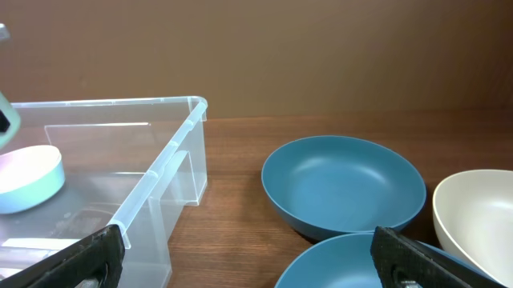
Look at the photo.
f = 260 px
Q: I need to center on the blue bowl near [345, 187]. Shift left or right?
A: right
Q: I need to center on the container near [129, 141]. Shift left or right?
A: left
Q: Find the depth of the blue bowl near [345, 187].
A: about 381mm
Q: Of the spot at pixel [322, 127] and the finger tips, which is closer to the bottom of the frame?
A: the finger tips
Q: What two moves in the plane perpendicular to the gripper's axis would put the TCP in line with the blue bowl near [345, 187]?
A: right: 132mm, then down: 147mm
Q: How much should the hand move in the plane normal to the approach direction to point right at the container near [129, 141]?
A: left: 202mm, then down: 99mm
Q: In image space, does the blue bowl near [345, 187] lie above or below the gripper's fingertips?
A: above
